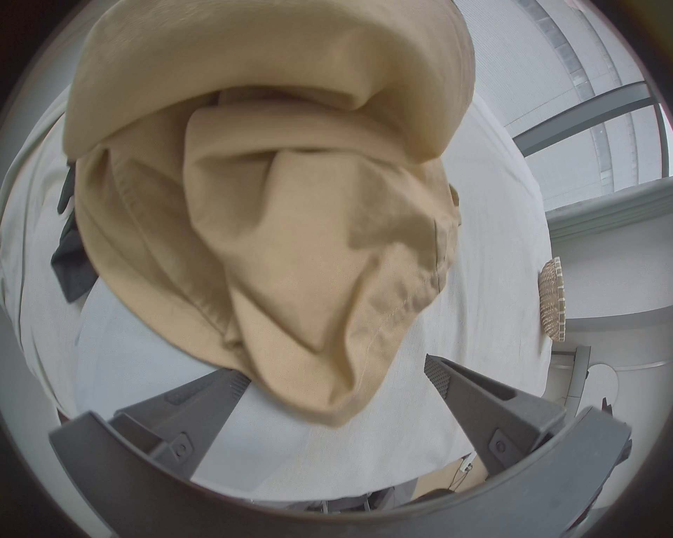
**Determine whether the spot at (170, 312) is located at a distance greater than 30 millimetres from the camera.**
Yes.

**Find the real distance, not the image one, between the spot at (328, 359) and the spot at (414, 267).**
72 millimetres.

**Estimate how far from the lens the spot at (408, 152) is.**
83 millimetres.

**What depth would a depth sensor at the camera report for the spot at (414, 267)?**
105 millimetres.

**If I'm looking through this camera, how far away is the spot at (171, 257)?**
64 millimetres.

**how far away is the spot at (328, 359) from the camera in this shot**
80 millimetres.

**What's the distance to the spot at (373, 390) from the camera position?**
85 millimetres.

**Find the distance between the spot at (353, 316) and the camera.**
87 millimetres.

